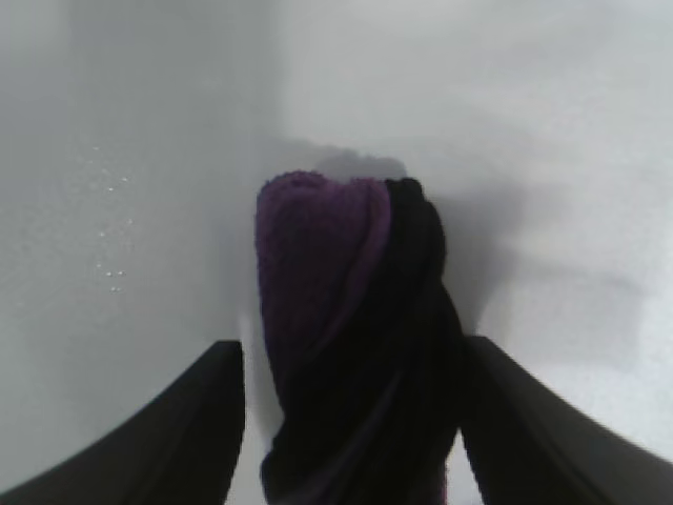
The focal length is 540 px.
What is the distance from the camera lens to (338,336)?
108 mm

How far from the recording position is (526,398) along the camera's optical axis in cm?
9.0

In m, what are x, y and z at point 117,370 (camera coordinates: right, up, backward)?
(-0.064, -0.038, -0.157)

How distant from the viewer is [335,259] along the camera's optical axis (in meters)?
0.108

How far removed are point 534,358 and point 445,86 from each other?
72 mm

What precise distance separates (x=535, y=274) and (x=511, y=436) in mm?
55

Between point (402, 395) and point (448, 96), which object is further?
point (448, 96)

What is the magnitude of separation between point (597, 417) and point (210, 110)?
126mm

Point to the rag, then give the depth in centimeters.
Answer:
(352, 348), 10.7 centimeters

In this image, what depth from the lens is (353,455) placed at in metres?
0.107

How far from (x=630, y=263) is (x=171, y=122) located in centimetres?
11.9

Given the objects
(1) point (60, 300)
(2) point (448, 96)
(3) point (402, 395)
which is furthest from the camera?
(1) point (60, 300)

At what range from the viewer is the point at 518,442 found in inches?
3.41

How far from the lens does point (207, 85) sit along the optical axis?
0.450ft

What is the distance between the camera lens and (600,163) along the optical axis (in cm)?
12.7

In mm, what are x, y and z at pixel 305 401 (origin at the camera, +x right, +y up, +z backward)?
(-7, -33, -110)

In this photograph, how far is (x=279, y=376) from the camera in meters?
0.116
